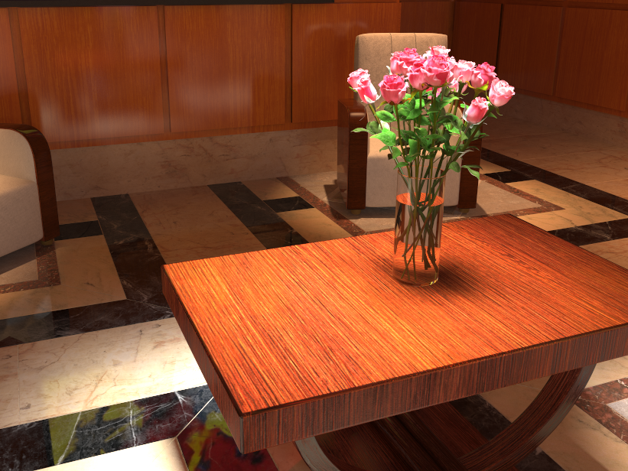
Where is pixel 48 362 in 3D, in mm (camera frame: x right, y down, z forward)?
(-929, 442, 2370)

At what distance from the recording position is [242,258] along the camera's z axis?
6.20ft

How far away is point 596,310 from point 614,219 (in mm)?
2444

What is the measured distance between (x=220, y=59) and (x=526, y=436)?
9.82 feet

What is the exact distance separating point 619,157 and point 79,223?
388 cm

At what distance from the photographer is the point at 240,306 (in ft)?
5.33

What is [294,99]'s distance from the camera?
4.35 m

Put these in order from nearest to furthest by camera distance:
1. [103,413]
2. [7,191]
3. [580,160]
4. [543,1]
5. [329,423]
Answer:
1. [329,423]
2. [103,413]
3. [7,191]
4. [580,160]
5. [543,1]

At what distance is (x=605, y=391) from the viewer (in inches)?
89.3

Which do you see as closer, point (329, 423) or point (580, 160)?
point (329, 423)

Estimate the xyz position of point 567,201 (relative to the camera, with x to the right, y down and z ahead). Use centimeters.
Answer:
(153, -21, 412)

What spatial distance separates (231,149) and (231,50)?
2.09 ft

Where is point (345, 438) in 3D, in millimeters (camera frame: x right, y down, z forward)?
(88, 574, 1961)

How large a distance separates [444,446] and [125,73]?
293 centimetres

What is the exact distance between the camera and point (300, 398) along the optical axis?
1.28 metres

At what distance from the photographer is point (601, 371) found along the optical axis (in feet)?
7.81

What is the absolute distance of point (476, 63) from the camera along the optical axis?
6.86 m

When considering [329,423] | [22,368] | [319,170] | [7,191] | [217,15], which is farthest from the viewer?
[319,170]

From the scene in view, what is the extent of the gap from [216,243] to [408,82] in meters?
1.52

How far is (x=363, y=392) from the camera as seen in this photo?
4.35ft

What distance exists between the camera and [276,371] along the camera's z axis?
1.37 metres

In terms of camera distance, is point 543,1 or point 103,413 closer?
point 103,413

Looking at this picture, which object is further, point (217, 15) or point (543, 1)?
point (543, 1)
